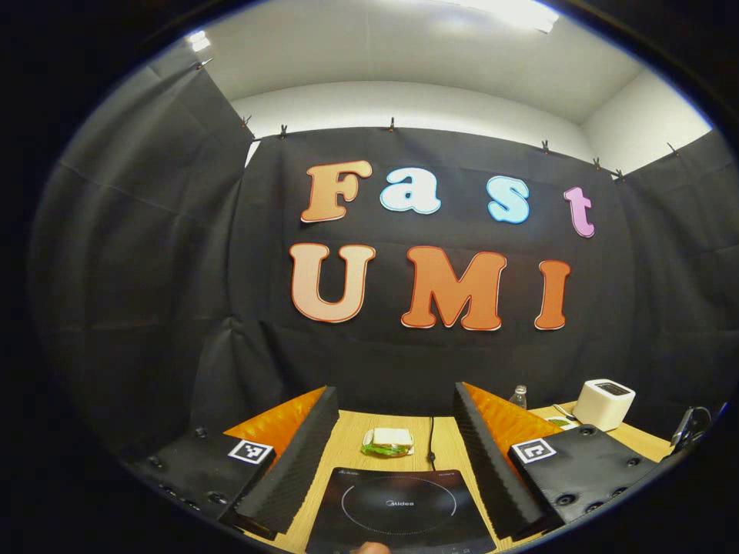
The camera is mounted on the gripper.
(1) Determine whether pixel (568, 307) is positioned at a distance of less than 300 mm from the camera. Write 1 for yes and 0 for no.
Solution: 0
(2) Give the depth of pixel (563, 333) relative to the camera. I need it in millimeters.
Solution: 719 mm
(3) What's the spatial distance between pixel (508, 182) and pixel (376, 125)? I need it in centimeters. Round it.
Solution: 72 cm
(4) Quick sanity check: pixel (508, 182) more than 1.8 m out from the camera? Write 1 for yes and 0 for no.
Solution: 0
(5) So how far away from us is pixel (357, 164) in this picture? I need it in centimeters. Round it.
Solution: 91 cm
